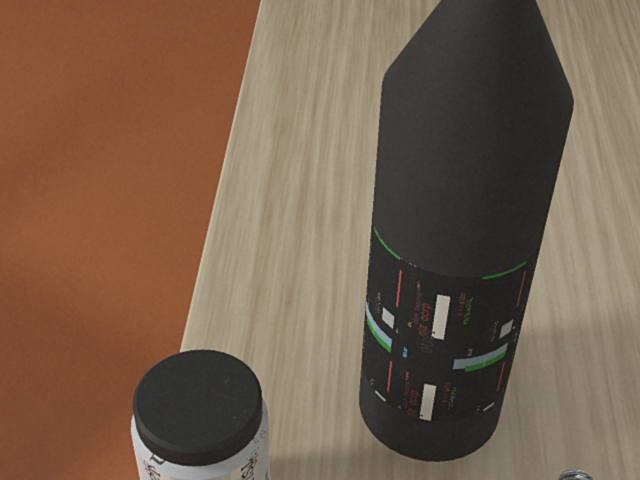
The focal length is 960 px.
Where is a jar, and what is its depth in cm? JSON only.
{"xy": [200, 420], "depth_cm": 45.4}
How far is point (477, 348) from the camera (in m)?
0.50
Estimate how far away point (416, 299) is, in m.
0.48
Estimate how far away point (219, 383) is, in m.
0.47
